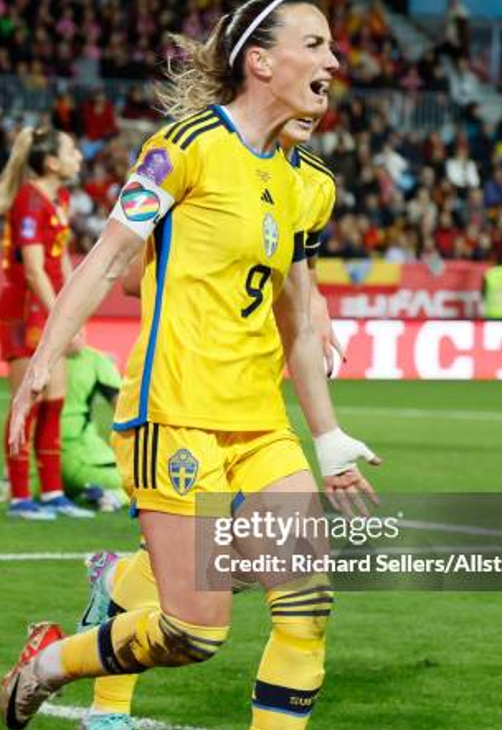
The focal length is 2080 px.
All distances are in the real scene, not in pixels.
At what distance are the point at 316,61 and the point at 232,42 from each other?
0.26 meters

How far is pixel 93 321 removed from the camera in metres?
24.2

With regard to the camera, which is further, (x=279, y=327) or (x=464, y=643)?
(x=464, y=643)

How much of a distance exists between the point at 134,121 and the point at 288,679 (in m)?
26.1

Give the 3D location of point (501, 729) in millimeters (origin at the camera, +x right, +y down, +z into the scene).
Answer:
(820, 1194, 6819)

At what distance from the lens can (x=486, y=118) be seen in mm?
36776

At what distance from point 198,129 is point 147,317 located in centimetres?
53

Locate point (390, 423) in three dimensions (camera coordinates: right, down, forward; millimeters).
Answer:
(1315, 552, 19616)

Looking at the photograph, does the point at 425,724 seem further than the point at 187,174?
Yes

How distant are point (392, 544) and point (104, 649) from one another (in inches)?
39.7

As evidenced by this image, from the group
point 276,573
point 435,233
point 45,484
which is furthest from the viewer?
point 435,233

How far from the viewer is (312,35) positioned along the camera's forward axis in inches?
226

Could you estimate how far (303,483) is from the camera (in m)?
5.61

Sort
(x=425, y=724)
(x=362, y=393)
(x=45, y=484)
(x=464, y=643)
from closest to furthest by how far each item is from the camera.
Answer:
1. (x=425, y=724)
2. (x=464, y=643)
3. (x=45, y=484)
4. (x=362, y=393)

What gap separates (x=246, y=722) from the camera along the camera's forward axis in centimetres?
687

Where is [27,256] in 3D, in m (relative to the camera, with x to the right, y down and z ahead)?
(-1.29, -0.62, 12.02)

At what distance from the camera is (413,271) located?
28.6 metres

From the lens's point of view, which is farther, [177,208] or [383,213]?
[383,213]

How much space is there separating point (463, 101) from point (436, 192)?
4149 millimetres

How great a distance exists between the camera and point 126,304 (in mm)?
26638

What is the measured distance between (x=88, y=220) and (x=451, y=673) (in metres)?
20.2

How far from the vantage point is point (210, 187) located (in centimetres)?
561

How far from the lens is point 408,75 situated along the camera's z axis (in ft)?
119
